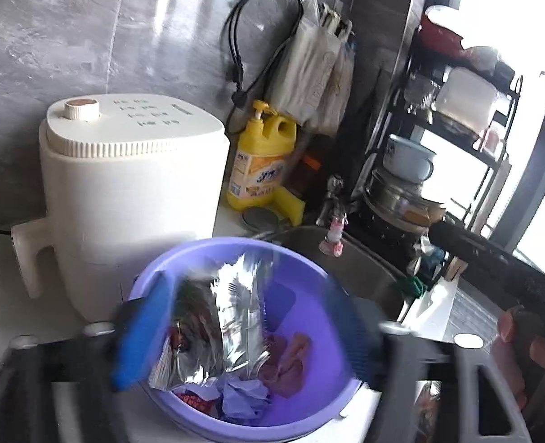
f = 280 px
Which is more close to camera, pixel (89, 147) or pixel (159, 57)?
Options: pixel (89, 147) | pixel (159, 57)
pixel (89, 147)
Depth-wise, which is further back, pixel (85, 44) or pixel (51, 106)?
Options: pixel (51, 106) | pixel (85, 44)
pixel (85, 44)
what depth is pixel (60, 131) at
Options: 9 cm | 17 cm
17 cm
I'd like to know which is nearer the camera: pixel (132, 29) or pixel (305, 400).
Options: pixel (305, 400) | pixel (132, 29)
pixel (305, 400)
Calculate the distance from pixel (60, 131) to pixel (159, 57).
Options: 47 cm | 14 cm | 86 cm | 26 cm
26 cm
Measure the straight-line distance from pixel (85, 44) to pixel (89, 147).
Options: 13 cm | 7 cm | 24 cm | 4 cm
24 cm
